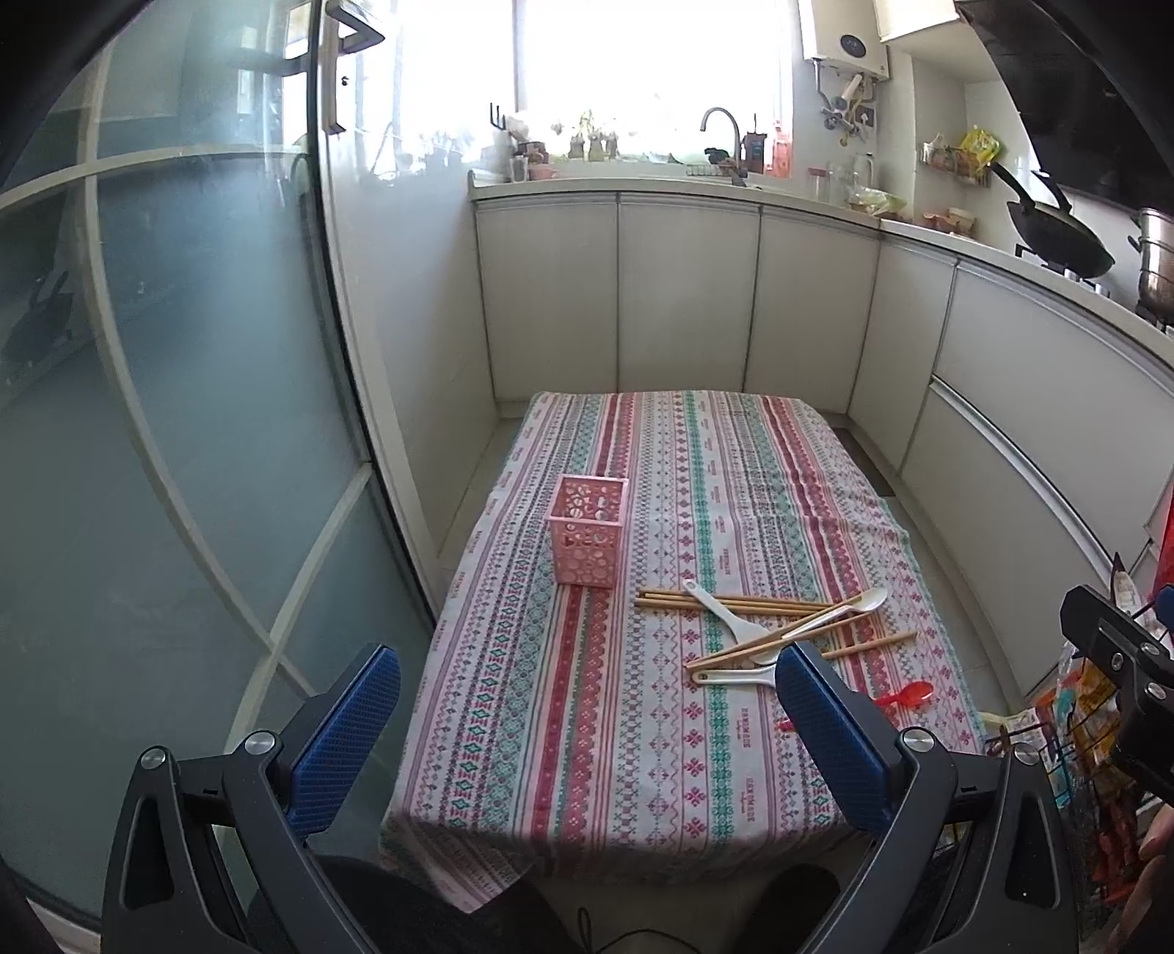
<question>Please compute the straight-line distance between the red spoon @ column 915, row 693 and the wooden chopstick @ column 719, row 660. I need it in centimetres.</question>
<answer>22.9</answer>
